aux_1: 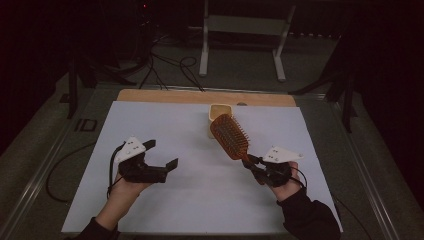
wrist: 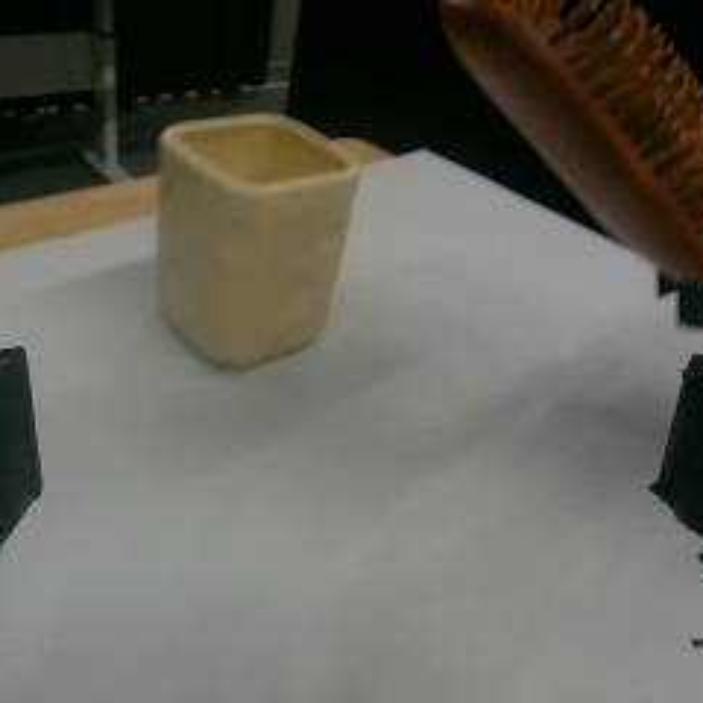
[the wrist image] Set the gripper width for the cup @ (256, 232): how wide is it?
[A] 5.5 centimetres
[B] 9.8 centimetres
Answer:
[B] 9.8 centimetres
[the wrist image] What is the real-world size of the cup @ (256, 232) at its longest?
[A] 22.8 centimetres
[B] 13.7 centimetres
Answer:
[B] 13.7 centimetres
